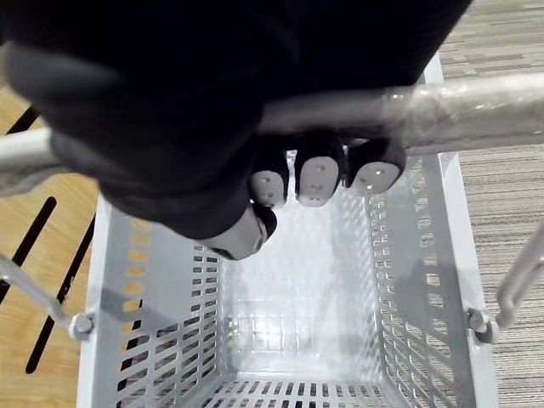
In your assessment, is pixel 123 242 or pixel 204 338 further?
pixel 204 338

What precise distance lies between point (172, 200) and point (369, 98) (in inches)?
2.28

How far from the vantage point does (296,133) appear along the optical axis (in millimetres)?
77

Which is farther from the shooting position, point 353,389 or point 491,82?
point 353,389

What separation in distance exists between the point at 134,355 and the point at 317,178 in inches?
8.51

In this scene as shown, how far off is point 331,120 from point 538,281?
529 mm

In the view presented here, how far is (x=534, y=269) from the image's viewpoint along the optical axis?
0.10 metres

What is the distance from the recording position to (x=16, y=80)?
0.04 meters

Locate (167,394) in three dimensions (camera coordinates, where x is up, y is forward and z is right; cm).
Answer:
(-17.2, 24.3, -9.2)

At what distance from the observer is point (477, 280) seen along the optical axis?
13.9cm

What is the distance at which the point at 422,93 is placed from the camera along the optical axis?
6.5 cm

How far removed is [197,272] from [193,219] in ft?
0.83

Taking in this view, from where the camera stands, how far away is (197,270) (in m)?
0.31

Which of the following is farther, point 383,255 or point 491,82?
point 383,255

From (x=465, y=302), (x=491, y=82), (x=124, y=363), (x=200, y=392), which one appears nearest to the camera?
(x=491, y=82)

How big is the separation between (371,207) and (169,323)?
0.912ft

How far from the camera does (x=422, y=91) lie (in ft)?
0.21

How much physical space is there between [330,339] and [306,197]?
29.7 cm

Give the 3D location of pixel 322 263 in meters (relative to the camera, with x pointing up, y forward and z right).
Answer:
(-0.069, 0.352, 0.079)

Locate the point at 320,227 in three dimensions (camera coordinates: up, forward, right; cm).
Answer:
(-1.9, 36.2, 7.9)

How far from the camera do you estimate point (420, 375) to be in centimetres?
21.7

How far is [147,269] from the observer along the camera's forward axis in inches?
9.04

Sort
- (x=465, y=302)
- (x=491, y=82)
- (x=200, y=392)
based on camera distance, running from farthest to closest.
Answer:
(x=200, y=392) > (x=465, y=302) > (x=491, y=82)
